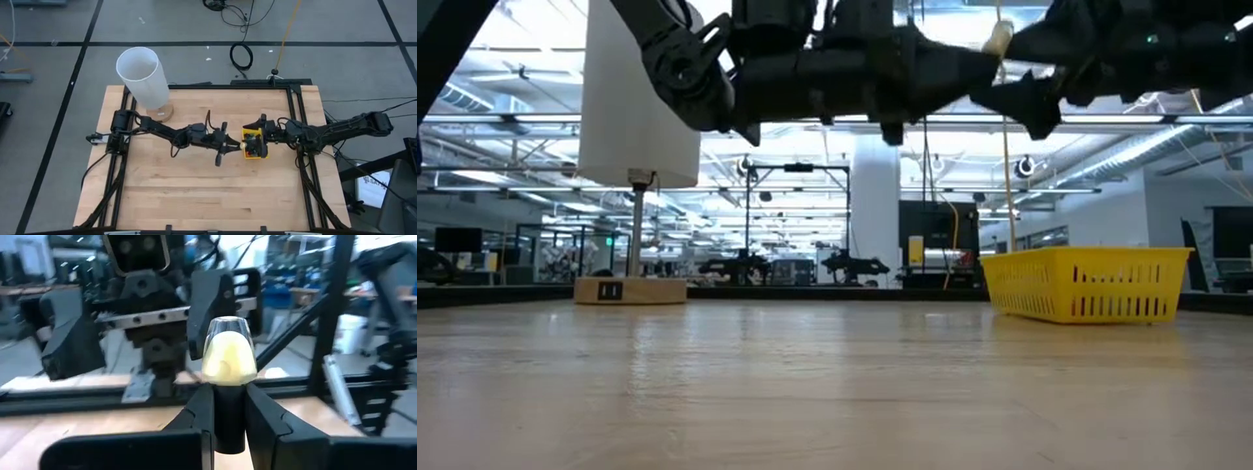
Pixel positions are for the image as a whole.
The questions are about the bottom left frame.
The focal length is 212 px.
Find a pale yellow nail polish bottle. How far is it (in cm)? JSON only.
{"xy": [227, 359], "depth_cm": 9.3}
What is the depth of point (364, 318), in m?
3.329
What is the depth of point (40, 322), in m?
0.158
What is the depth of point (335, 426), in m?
0.404
